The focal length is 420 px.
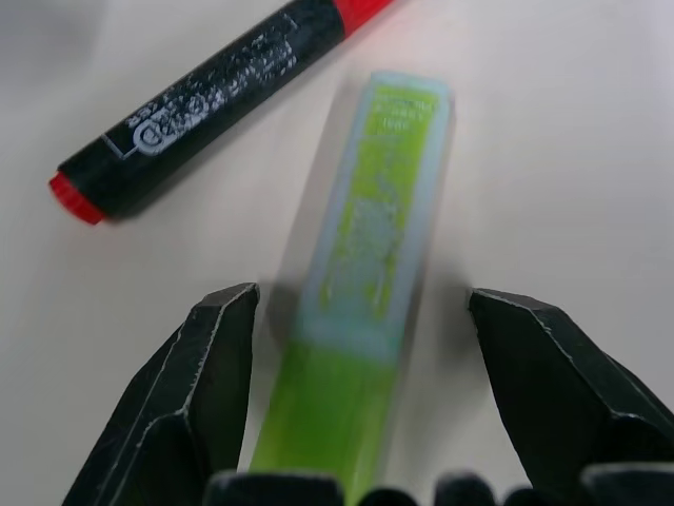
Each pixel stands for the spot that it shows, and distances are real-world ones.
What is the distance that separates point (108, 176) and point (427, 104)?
0.288ft

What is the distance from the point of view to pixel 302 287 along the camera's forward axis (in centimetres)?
11.2

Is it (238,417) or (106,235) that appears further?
(106,235)

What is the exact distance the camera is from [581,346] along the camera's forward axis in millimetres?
67

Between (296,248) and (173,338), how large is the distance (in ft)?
0.170

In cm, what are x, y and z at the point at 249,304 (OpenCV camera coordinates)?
(-1.8, 1.2, 9.3)

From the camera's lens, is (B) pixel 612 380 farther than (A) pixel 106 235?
No

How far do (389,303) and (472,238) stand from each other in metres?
0.032

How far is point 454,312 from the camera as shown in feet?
0.359

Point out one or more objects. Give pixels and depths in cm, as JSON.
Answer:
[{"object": "light-green highlighter", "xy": [369, 274], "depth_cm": 10.2}]

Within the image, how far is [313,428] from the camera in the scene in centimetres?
9.0

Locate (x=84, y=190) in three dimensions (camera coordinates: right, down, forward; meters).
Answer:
(-0.064, -0.016, 0.107)

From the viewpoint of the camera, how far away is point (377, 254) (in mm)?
103

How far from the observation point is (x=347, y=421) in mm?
91

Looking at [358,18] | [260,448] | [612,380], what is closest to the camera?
[612,380]

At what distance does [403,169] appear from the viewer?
0.110 meters

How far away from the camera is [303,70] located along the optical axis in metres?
0.127

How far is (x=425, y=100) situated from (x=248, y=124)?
0.174 ft
